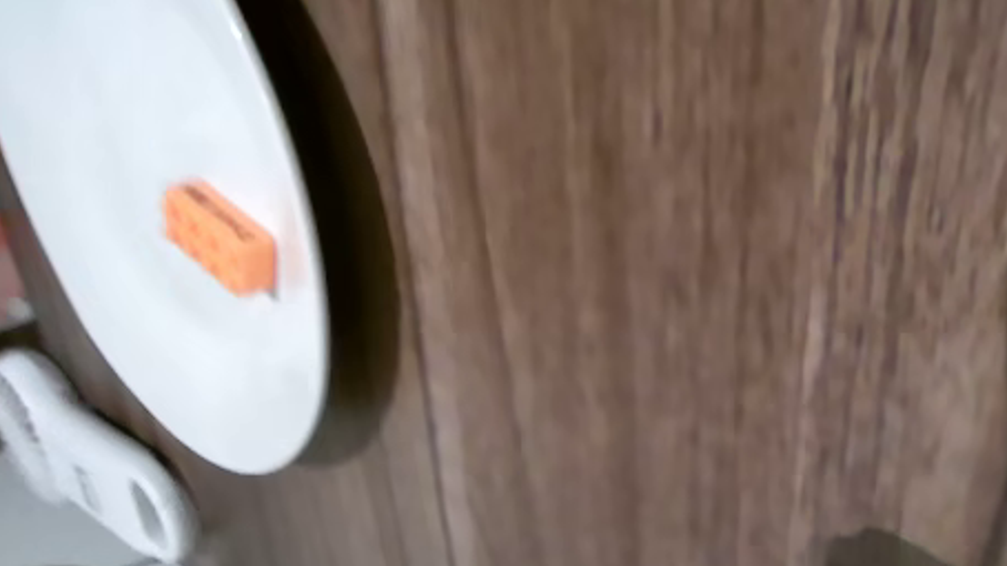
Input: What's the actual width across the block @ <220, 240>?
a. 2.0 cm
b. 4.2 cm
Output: a.
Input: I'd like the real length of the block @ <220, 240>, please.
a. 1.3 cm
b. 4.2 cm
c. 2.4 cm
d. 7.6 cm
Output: b.
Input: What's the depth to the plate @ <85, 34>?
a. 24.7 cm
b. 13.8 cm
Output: a.
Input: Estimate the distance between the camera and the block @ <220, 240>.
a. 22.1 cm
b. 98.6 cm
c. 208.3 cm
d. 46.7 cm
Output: a.
